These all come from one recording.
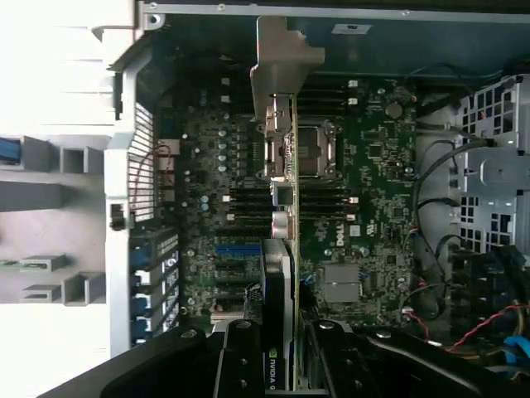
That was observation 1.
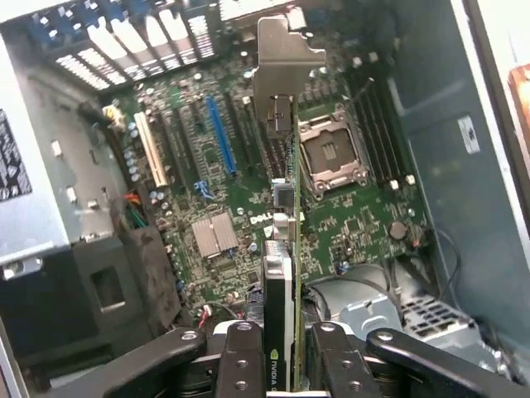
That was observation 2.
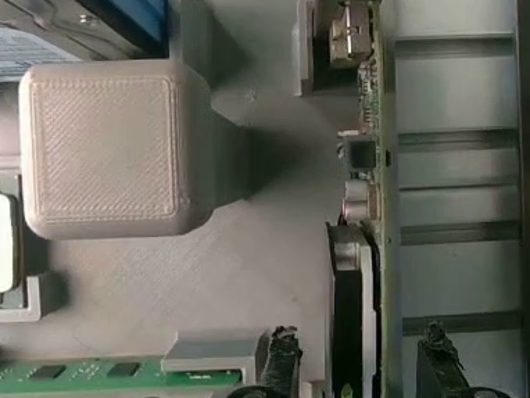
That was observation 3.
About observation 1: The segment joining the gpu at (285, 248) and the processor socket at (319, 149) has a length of 0.263 m.
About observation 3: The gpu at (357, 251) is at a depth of 0.156 m.
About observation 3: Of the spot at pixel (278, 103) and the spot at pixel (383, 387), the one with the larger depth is the spot at pixel (278, 103).
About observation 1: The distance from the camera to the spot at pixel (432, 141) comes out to 0.409 m.
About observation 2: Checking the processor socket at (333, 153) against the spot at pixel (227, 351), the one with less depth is the spot at pixel (227, 351).
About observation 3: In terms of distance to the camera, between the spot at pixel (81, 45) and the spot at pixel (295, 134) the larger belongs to the spot at pixel (295, 134).
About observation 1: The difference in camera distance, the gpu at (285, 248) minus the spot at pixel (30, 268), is -0.227 m.
